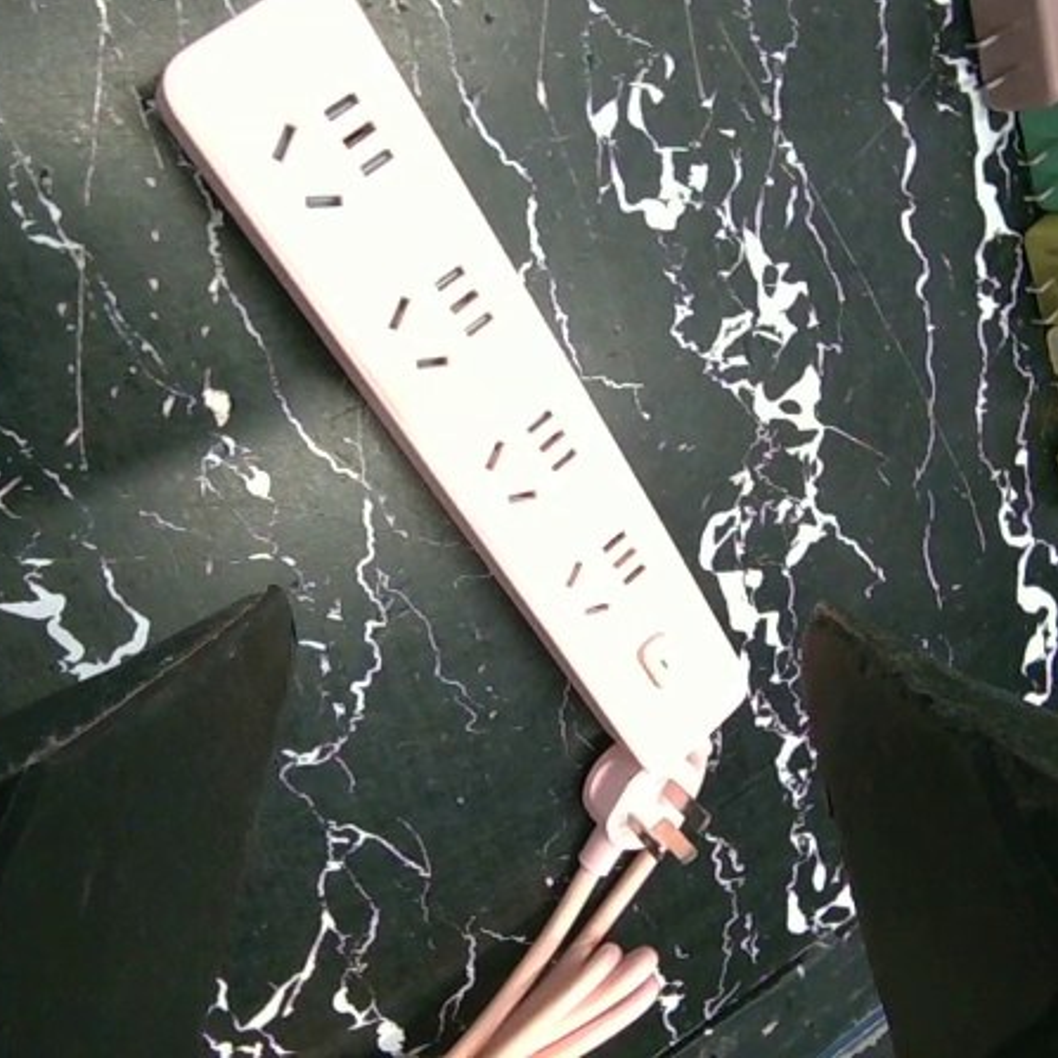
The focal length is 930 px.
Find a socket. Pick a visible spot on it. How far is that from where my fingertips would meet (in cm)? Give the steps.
Where the fingertips would meet: at (541, 614), depth ≈ 14.9 cm
Socket: at (289, 105), depth ≈ 18.4 cm
Ahead = object depth − fingertip depth = 18.4 − 14.9 = 3.5 cm
Right of the fingertips ≈ -5.1 cm
Down from the fingertips ≈ -9.7 cm
Distance = √(ahead² + right² + down²) = √(3.5² + (-5.1)² + (-9.7)²) = 11.5 cm
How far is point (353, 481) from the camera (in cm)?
24.1
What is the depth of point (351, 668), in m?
0.26
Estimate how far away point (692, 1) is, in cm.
24.8
